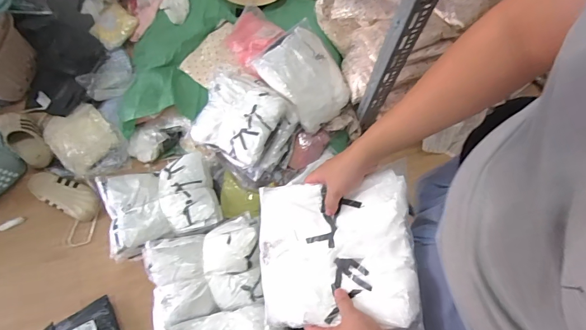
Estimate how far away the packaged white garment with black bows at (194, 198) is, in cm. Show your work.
Edges: (180, 157), (200, 230)
Real size ≈ 25.5 cm
Size in pixels = √((200 - 180)² + (230 - 157)²) = 76 px
Focal length ≈ 360 px
Distance from the camera = focal length × real size / size in pixels = 360 × 25.5 / 76 = 120.8 cm
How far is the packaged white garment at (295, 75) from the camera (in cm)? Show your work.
Edges: (279, 43), (339, 114)
Real size ≈ 31.6 cm
Size in pixels = √((339 - 279)² + (114 - 43)²) = 93 px
Distance from the camera = focal length × real size / size in pixels = 360 × 31.6 / 93 = 122.3 cm
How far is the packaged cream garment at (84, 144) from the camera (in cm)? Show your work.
Edges: (53, 116), (98, 174)
Real size ≈ 27.6 cm
Size in pixels = √((98 - 53)² + (174 - 116)²) = 73 px
Distance from the camera = focal length × real size / size in pixels = 360 × 27.6 / 73 = 136.1 cm
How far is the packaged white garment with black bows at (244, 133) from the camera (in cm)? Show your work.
Edges: (208, 97), (288, 152)
Real size ≈ 32.3 cm
Size in pixels = √((288 - 208)² + (152 - 97)²) = 97 px
Distance from the camera = focal length × real size / size in pixels = 360 × 32.3 / 97 = 119.9 cm
